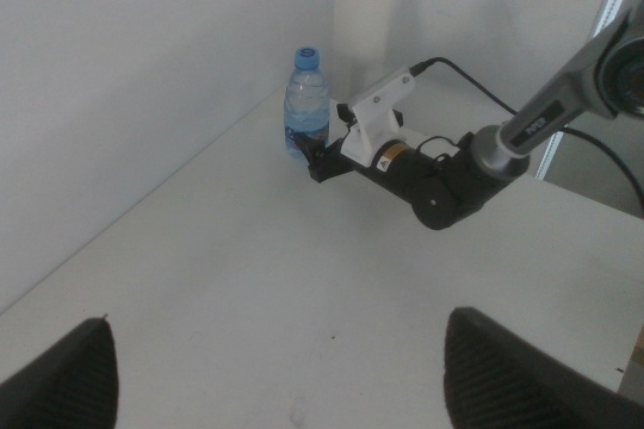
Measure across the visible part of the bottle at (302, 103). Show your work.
Physical size ≈ 6.3 cm
Opposite edges: (284, 103), (329, 103)
Size in pixels = 329 - 284 = 45 px
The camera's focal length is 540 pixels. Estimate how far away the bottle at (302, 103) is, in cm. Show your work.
Depth = focal length * physical size / size in pixels = 540 * 6.3 / 45 = 75.6 cm
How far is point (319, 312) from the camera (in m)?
0.635
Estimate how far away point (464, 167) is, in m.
0.529
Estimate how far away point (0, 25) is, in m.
0.521
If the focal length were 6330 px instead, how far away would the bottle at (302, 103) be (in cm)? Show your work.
Depth = focal length * physical size / size in pixels = 6330 * 6.3 / 45 = 886.2 cm
